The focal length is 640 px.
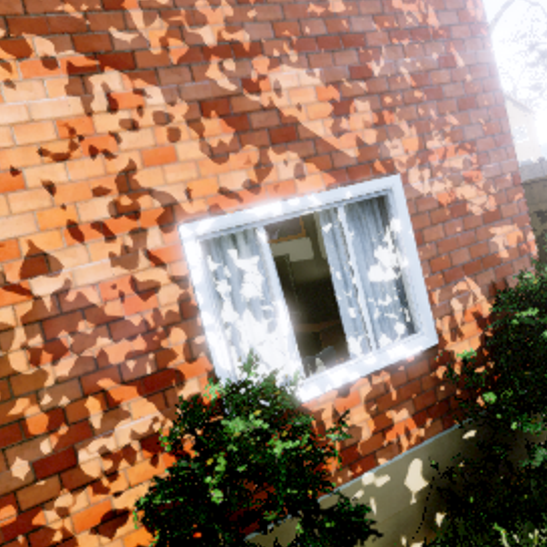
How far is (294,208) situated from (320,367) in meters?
1.82

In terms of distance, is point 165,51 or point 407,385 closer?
point 165,51

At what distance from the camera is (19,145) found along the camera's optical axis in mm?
3602

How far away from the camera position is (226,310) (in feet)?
14.5

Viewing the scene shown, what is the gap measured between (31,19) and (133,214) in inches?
50.5

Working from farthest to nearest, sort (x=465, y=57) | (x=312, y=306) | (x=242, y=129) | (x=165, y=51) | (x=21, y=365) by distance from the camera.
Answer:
(x=312, y=306)
(x=465, y=57)
(x=242, y=129)
(x=165, y=51)
(x=21, y=365)

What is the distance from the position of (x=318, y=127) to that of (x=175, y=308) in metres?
1.78

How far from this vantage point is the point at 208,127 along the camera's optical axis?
4.30 meters

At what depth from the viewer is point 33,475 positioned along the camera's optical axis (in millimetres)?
3523

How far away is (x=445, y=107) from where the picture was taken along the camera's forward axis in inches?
220

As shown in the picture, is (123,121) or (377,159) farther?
(377,159)

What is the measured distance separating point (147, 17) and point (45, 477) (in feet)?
9.54

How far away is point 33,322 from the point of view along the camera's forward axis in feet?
11.7

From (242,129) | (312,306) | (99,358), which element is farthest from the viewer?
(312,306)

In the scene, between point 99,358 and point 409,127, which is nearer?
point 99,358

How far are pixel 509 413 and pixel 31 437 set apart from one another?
347 cm

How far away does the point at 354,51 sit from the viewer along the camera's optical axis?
5.07 meters

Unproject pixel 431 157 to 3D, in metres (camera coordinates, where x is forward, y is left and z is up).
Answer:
(5.46, -1.29, 0.96)

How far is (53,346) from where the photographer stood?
3634mm

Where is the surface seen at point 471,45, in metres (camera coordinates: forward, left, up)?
(5.84, -1.72, 2.01)

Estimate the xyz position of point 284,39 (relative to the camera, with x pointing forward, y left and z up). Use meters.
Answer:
(4.70, -0.07, 1.70)

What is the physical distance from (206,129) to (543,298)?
276 cm

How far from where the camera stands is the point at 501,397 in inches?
202
